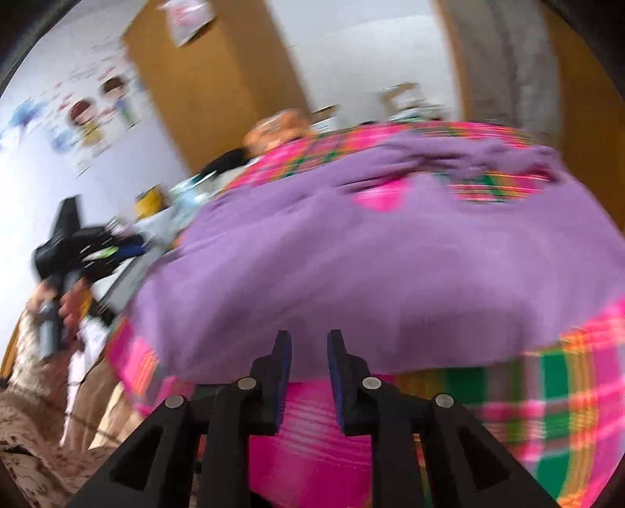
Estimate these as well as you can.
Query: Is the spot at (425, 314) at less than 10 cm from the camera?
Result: no
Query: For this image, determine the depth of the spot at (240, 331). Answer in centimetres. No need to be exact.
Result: about 20 cm
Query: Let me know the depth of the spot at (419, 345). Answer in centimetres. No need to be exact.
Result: about 15 cm
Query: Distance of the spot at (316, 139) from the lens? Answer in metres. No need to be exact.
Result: about 0.61 m
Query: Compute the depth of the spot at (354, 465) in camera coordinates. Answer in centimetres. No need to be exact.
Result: about 11 cm
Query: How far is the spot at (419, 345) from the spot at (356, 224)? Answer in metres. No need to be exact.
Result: about 0.14 m
